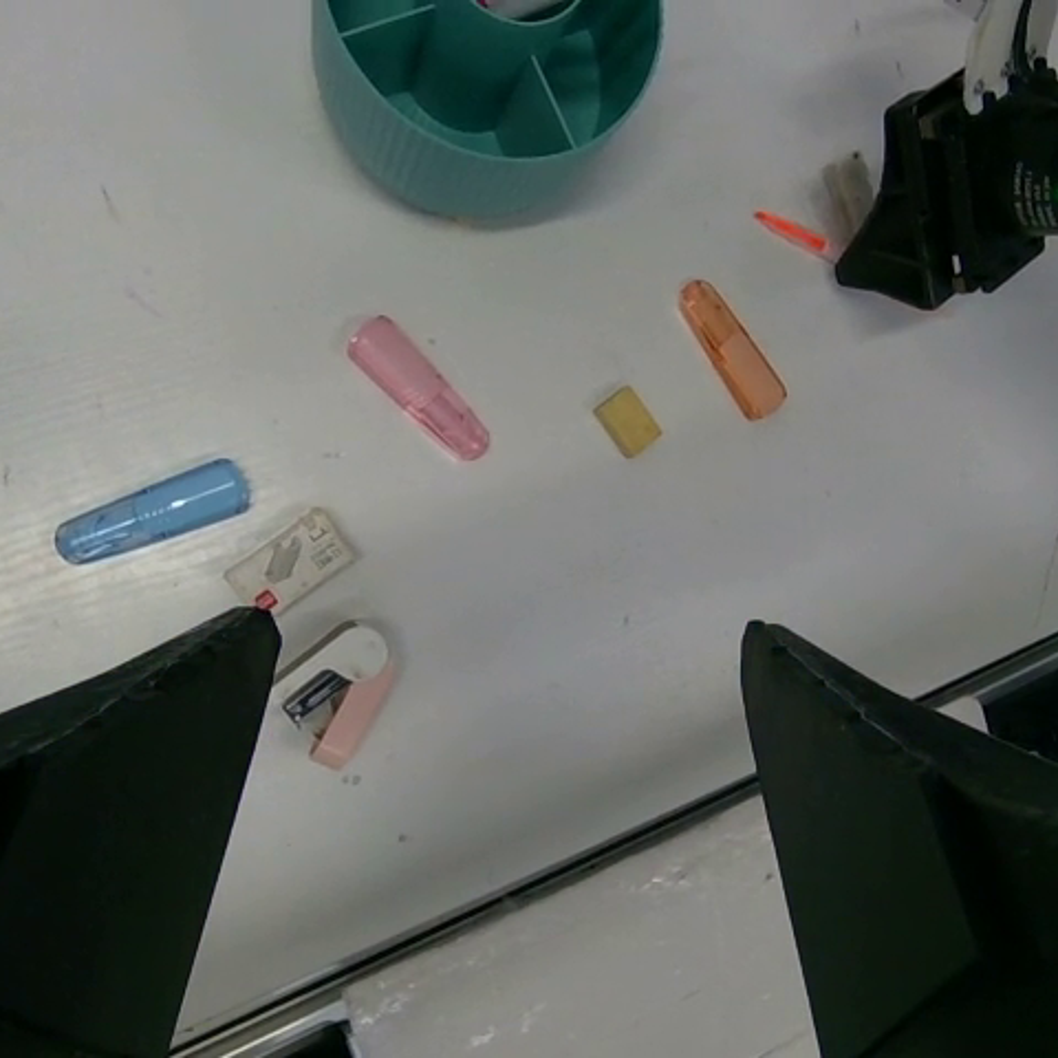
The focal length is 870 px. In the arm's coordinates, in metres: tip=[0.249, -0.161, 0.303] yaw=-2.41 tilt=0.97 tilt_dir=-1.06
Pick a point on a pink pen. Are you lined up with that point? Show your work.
Pink pen: at (378, 347)
Spot straight below the gripper: (346, 601)
Error right in the picture ≈ 0.010 m
Error up in the picture ≈ 0.124 m
Picture right, in the arm's axes = (cos(yaw), sin(yaw)) = (cos(-2.41), sin(-2.41)) = (-0.744, -0.668)
Picture up, in the arm's axes = (-sin(yaw), cos(yaw)) = (0.668, -0.744)
Move = error right * picture right + error up * picture up = 0.010 * (-0.744, -0.668) + 0.124 * (0.668, -0.744) = (0.075, -0.099) m
Target = tip + move = (0.249, -0.161) + (0.075, -0.099) = (0.324, -0.260) m
Distance to move = sqrt(0.075^2 + (-0.099)^2) = 0.124 m
Lined up (within 0.02 m)? 0.124 >= 0.02, so no
